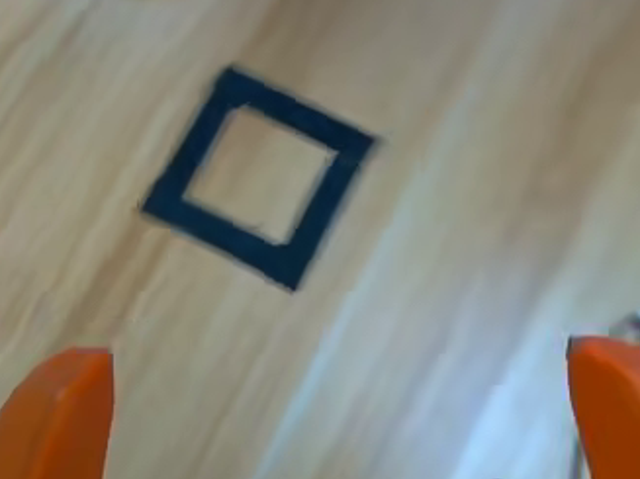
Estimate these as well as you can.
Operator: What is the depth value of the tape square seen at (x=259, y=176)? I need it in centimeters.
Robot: 44.3 cm
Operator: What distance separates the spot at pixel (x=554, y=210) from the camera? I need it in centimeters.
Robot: 43.4 cm
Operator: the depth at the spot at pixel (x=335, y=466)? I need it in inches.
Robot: 15.7 in
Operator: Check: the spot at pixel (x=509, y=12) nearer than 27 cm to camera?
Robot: No
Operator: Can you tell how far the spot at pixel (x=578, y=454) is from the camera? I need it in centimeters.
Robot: 39.7 cm
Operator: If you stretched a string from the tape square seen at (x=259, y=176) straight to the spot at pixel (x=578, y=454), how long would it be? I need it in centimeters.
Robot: 23.0 cm
